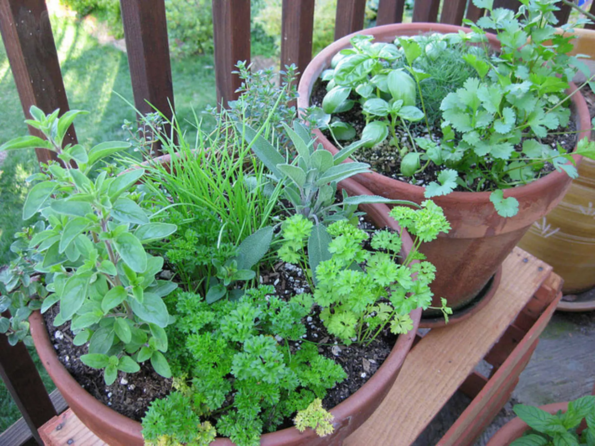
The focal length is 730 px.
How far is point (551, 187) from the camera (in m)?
0.87
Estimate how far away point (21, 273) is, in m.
0.75
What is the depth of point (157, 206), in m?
0.81
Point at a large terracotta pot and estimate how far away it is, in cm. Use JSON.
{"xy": [459, 208], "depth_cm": 84.0}
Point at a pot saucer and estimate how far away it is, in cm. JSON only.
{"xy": [468, 307], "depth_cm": 99.4}
